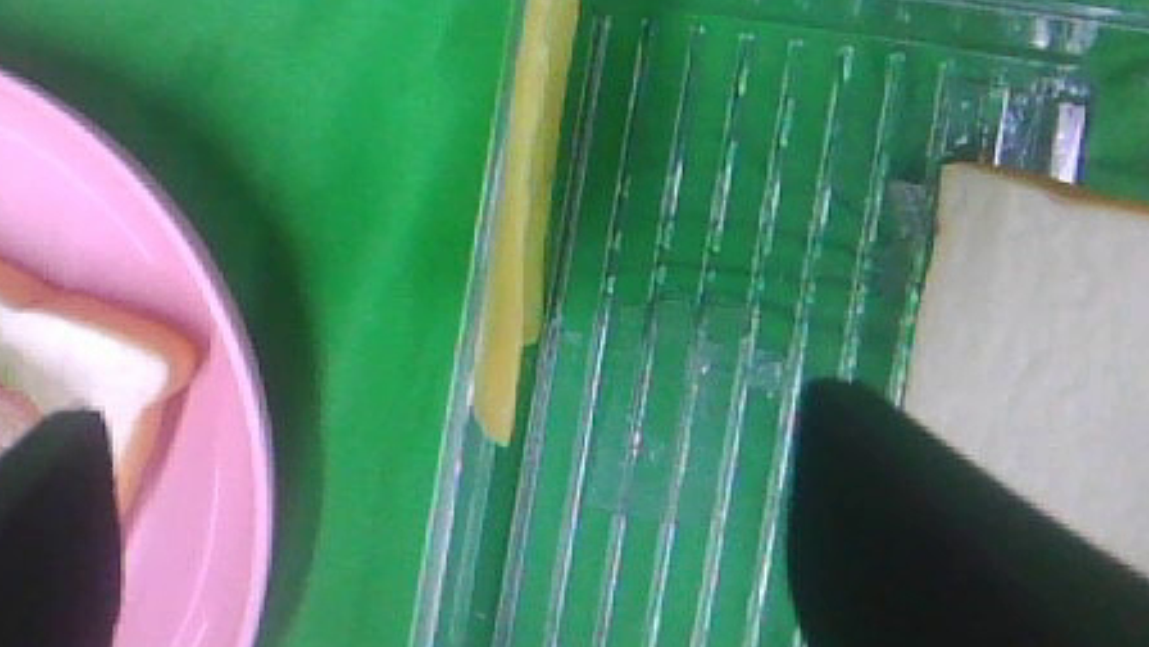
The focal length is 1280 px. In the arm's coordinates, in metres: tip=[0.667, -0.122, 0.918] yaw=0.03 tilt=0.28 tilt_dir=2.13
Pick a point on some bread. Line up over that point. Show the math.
Bread: at (1086, 322)
Spot straight below the gripper: (508, 253)
Offset right in the picture ≈ 0.102 m
Offset up in the picture ≈ -0.009 m
Picture right, in the arm's axes = (cos(yaw), sin(yaw)) = (cos(0.03), sin(0.03)) = (1.000, 0.030)
Picture up, in the arm's axes = (-sin(yaw), cos(yaw)) = (-0.030, 1.000)
Move = offset right × picture right + offset up × picture up = 0.102 × (1.000, 0.030) + (-0.009) × (-0.030, 1.000) = (0.102, -0.006) m
Target = tip + move = (0.667, -0.122) + (0.102, -0.006) = (0.769, -0.128) m
Length of the move = √(0.102² + (-0.006)²) = 0.102 m
Lined up before moving (within 0.02 m)? 0.102 ≥ 0.02, so no
